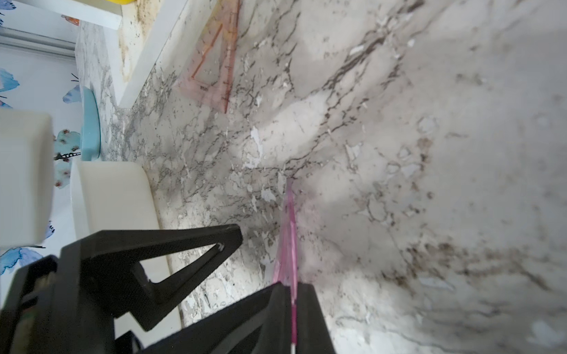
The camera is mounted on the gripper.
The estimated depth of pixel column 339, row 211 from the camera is 11.0 cm.
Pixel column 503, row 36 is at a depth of 6.5 cm.
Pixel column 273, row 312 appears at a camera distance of 7.7 cm.
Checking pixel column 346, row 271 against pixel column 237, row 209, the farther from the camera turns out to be pixel column 237, row 209.
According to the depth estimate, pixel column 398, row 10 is 8.3 cm from the camera.
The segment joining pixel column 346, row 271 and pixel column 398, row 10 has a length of 10.5 cm.
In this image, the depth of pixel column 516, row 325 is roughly 7.1 cm.
